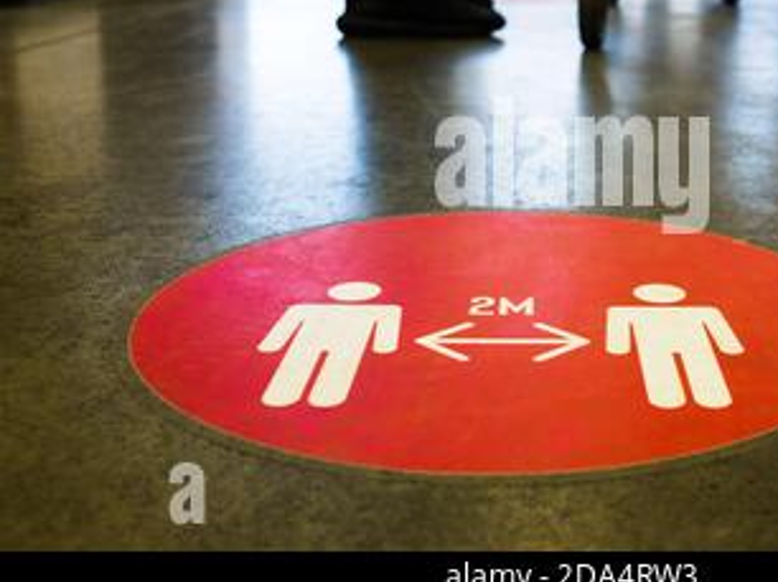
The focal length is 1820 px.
The front-to-back separation from the spot at <433, 443> back to the black shoe at <415, 11> is 5.1 feet.
Seen from the camera, the spot at <44, 339> lies at a depth of 5.5 feet.
The range from the camera to the spot at <458, 395> is 5.2 feet.
From the lens, the spot at <547, 382> is about 5.2 feet away.
